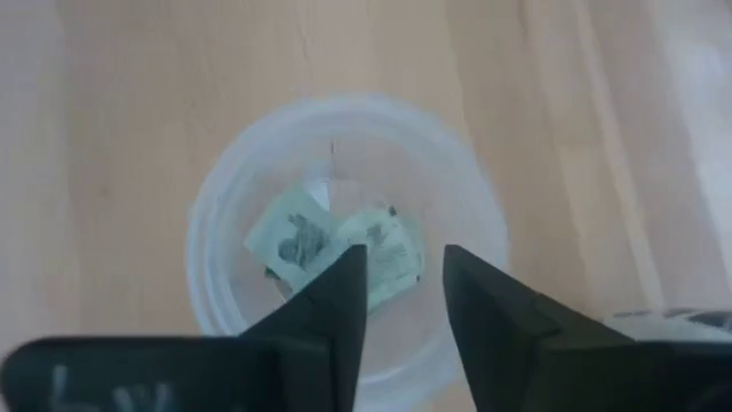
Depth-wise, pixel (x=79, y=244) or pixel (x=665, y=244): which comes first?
pixel (x=79, y=244)
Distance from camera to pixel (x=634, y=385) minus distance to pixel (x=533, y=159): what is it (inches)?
around -6.3 inches
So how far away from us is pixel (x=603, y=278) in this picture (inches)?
around 7.7 inches
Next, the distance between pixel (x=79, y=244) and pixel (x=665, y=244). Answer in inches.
around 11.5 inches
